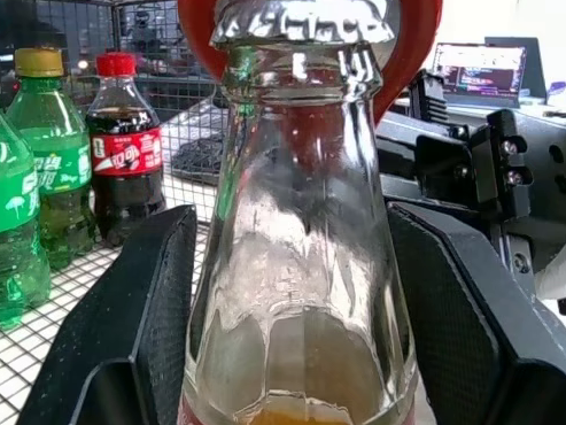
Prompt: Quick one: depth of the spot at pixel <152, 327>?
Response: 2.6 inches

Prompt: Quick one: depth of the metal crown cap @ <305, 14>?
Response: 2.8 inches

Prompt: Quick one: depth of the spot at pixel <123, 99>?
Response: 14.3 inches

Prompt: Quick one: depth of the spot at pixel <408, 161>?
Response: 6.0 inches

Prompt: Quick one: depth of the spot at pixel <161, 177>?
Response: 16.3 inches

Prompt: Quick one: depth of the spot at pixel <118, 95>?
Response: 14.2 inches

